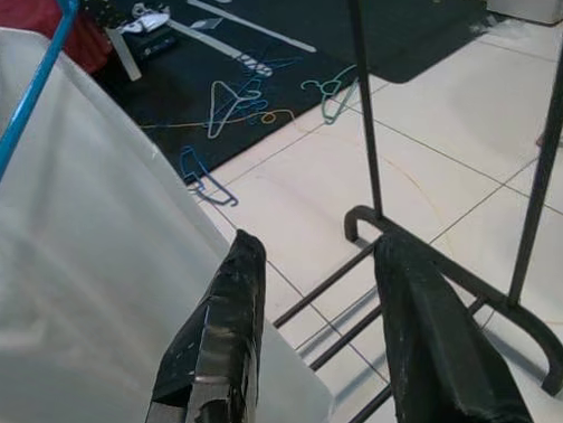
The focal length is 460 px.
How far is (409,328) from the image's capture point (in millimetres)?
76

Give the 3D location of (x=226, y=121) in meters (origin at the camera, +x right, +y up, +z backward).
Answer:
(-0.165, 0.267, -1.353)

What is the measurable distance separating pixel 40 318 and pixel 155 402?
0.661 ft

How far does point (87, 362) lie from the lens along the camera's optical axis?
25.1 centimetres

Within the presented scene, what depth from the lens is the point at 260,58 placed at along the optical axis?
5.090 ft

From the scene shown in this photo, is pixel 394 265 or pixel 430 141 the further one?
pixel 430 141

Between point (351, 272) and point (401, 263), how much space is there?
34.53 inches

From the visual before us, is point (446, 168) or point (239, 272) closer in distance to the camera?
point (239, 272)

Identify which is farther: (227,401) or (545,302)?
(545,302)

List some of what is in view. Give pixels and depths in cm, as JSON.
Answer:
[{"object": "white garment", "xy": [43, 308], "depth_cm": 23.5}]

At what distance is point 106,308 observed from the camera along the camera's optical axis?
0.272m

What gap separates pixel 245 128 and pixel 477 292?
2.632 ft

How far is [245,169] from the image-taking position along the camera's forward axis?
1206 mm

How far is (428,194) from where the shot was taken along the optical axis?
1.050 meters

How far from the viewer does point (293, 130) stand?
127.6 centimetres

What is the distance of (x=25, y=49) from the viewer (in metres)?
0.272

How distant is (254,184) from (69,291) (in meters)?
0.921

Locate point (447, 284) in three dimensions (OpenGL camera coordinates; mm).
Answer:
(29, -13, -80)
